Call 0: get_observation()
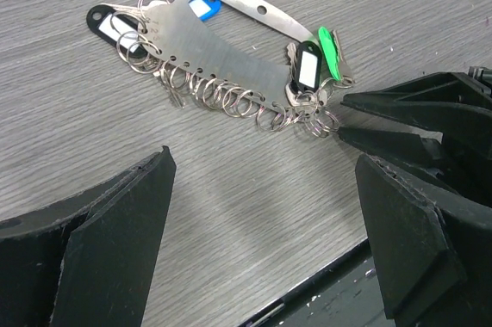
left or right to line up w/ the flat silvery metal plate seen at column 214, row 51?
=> left
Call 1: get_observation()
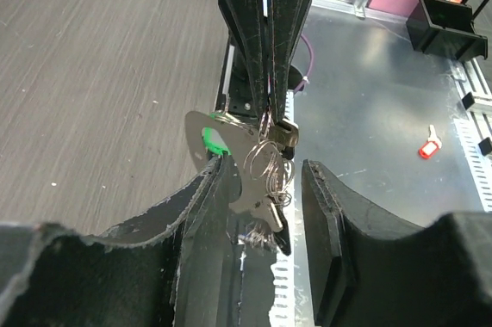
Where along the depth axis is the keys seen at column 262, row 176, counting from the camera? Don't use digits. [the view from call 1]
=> eighteen centimetres
